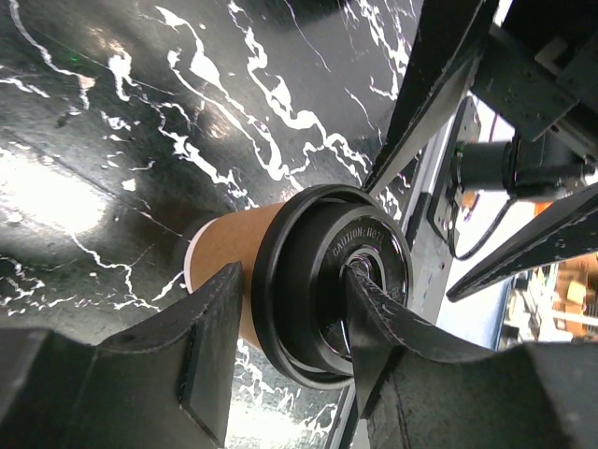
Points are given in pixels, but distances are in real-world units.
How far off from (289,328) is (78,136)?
0.128m

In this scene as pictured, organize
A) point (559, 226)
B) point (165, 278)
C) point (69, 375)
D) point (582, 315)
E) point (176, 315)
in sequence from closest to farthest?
point (69, 375) < point (176, 315) < point (559, 226) < point (165, 278) < point (582, 315)

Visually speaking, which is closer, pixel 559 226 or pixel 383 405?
pixel 383 405

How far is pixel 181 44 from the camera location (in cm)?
19.6

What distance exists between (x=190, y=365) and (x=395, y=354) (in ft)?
0.135

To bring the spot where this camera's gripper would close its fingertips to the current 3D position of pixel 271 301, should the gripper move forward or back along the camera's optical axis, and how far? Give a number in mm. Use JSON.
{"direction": "back", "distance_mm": 18}

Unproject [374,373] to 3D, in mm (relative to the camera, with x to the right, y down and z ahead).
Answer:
(19, 36, 91)

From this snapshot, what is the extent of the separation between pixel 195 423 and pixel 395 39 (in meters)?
0.381

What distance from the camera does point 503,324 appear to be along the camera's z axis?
2.416ft

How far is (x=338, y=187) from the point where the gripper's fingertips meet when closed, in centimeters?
4.1

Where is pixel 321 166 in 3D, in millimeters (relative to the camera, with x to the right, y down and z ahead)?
(17, -48, 290)

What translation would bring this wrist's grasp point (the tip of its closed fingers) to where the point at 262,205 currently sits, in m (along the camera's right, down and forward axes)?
(-0.024, -0.035, 0.098)

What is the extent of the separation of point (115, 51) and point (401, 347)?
18.3 cm

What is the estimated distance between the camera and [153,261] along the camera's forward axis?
194mm

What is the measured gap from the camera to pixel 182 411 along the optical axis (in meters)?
0.069

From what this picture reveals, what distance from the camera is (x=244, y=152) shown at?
233 mm

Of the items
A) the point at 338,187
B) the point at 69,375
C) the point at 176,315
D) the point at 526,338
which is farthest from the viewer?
the point at 526,338

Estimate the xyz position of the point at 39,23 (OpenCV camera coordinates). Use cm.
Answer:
(-10.8, -8.5, 15.0)

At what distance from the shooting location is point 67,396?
0.131 feet

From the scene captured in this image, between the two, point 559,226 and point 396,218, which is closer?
point 559,226

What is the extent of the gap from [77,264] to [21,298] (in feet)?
0.080

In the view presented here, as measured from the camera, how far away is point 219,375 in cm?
9.9

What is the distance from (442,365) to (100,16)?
19.9cm

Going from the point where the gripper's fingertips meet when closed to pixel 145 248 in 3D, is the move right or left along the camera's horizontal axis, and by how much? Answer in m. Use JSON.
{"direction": "left", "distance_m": 0.079}

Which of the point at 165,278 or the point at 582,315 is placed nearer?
the point at 165,278

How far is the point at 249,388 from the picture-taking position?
0.251 metres

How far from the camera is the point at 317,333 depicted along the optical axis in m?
0.131
